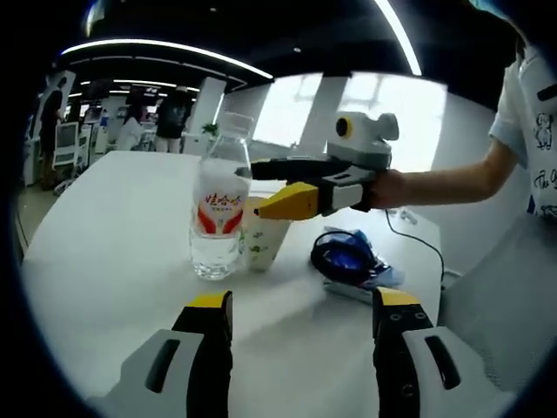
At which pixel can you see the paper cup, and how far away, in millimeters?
[261,233], 205 millimeters

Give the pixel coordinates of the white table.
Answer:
(104, 244)

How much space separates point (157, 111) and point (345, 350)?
291.0 cm

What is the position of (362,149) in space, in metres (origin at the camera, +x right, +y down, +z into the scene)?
(0.075, -0.073, 0.191)

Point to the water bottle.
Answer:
(218,209)

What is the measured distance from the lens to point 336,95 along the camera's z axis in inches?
105.87

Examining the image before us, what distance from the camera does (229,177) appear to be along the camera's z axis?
15.1cm

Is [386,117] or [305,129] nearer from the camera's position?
[386,117]

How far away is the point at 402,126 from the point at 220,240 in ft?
8.956

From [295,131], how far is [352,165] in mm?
3480

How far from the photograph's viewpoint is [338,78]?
262.6 cm

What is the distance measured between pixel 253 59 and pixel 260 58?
195 millimetres

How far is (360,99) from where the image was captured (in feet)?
7.950

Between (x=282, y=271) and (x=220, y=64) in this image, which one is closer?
(x=282, y=271)

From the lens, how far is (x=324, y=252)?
29.6 cm

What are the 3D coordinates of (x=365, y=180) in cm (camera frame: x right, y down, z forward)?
(6.9, -3.4, 17.5)

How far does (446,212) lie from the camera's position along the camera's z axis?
5.734ft

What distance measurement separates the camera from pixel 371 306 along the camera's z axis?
219mm

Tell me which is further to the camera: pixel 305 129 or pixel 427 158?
pixel 305 129

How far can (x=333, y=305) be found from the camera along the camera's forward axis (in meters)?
0.209
